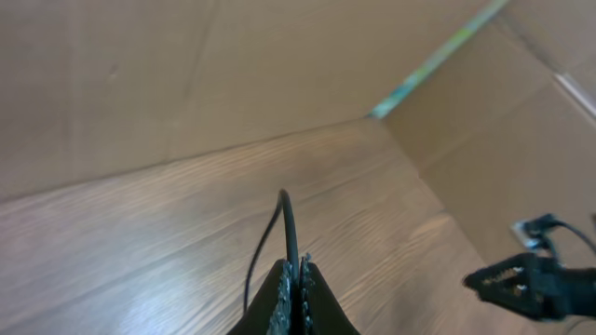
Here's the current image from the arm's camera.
[request] Quick sanity check: the spot at (431,263) more than 0.33 meters out from the camera? Return a boolean.
[reply] true
[request] Checking: how far is the spot at (37,76) from my camera right now? [meters] Reply in plain English.
[reply] I'd say 0.30 meters.
[request] how far away is the spot at (190,20) from the camera in this shot
[meters] Reply in plain English.
[reply] About 0.34 meters from the camera.
[request] Estimate how far from the lens the spot at (164,192) is. [meters] Reply in plain English.
[reply] About 0.53 meters.
[request] How far is the spot at (164,192) located from the spot at (245,111)? [meters] Reply in plain English.
[reply] Roughly 0.21 meters.
[request] Find the depth of the spot at (245,111). [meters] Reply in plain English.
[reply] Around 0.57 meters.
[request] How far away does the spot at (267,256) sit from the point where this was shot? [meters] Reply in plain English.
[reply] 0.57 meters, roughly.
